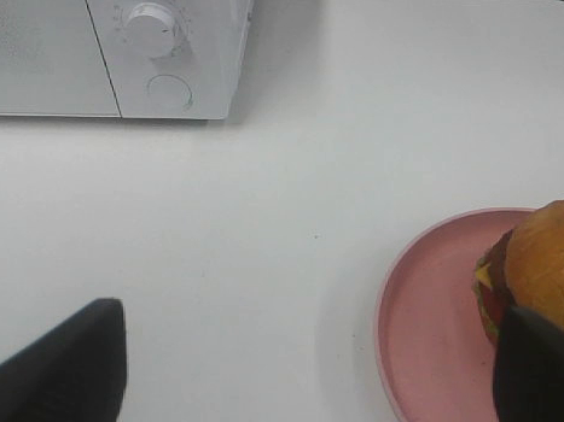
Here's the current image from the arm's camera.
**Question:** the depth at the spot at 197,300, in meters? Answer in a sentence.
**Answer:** I'd estimate 0.409 metres.

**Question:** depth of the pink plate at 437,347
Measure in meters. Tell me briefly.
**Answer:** Looks like 0.365 metres.

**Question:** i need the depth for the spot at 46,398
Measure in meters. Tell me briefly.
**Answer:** 0.087 metres, roughly.

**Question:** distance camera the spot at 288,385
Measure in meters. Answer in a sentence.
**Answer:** I'd estimate 0.366 metres.

